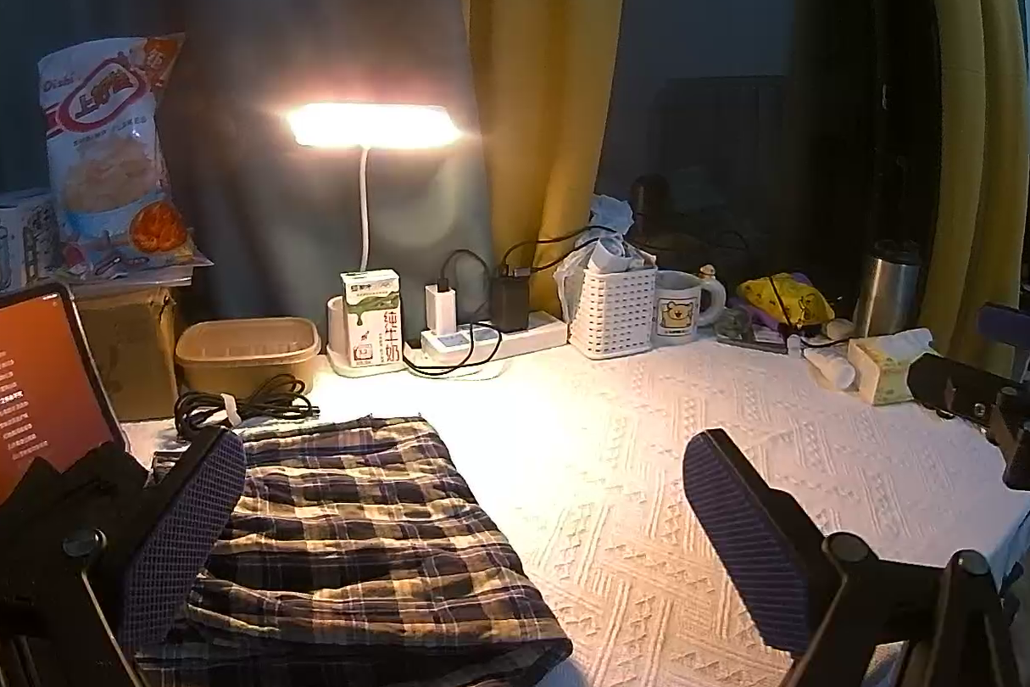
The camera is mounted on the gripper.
1. Packing a shelf left to right in the order shown in the photo, does the bear mug at (682, 309) go in before or after the power strip at (486, 338)?
after
2. For a loop over y counting up from 0 in top-left-origin pixel coordinates, which is reached first, the lit desk lamp at (372, 125) or the bear mug at (682, 309)?
the lit desk lamp
